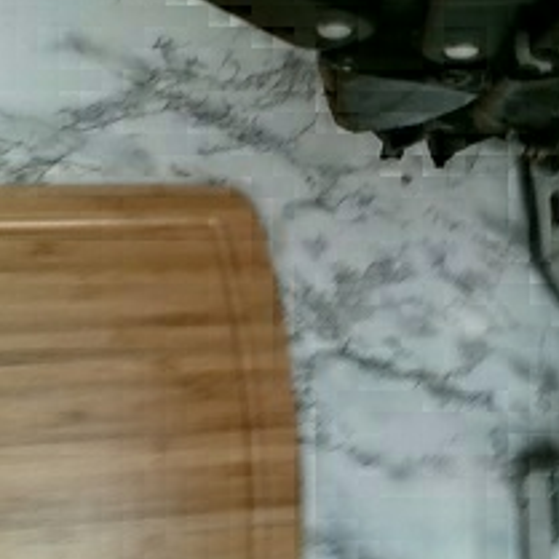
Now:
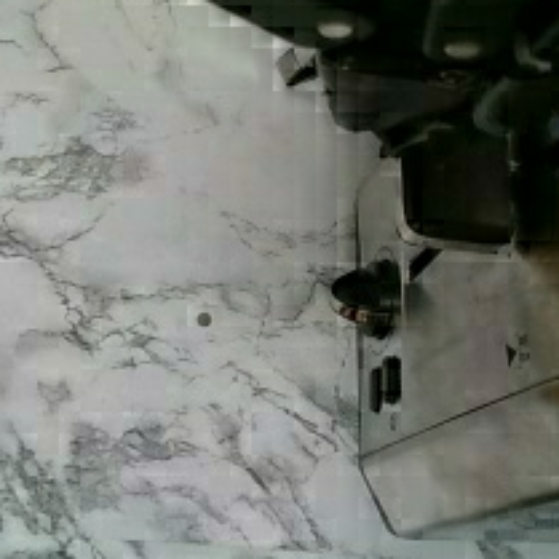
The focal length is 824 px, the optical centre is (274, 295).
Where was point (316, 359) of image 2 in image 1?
[490, 198]
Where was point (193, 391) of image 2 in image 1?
[408, 232]
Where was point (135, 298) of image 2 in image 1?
[355, 170]
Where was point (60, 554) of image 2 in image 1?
[343, 352]
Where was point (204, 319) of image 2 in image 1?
[406, 179]
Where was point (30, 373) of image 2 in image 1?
[297, 233]
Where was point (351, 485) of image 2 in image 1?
[528, 283]
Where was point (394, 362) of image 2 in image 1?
out of view
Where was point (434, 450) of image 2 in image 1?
out of view
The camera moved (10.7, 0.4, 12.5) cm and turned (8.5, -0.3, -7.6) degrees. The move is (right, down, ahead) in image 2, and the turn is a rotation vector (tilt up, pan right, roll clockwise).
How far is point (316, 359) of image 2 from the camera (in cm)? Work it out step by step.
Match in image 1: (490, 198)
Lens distortion: small
Without the rotation = (490, 198) rotated by (-8.5, 0.3, 7.6) degrees = (497, 350)
Disparity in x = 497 − 316 = 181 px
Pixels from centre = 497 − 274 = 223 px
Depth = (focal length × move right − pixels from centre × move ahead) / disparity = (824 × 10.7 − 223 × 12.5) / 181 = (8816.8 − 2787.5) / 181 = 6029.3 / 181 = 33.3 cm
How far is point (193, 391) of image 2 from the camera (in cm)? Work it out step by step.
Match in image 1: (408, 232)
Lens distortion: small
Without the rotation = (408, 232) rotated by (-8.5, 0.3, 7.6) degrees = (412, 373)
Disparity in x = 412 − 193 = 219 px
Pixels from centre = 412 − 274 = 138 px
Depth = (focal length × move right − pixels from centre × move ahead) / disparity = (824 × 10.7 − 138 × 12.5) / 219 = (8816.8 − 1725) / 219 = 7091.8 / 219 = 32.4 cm
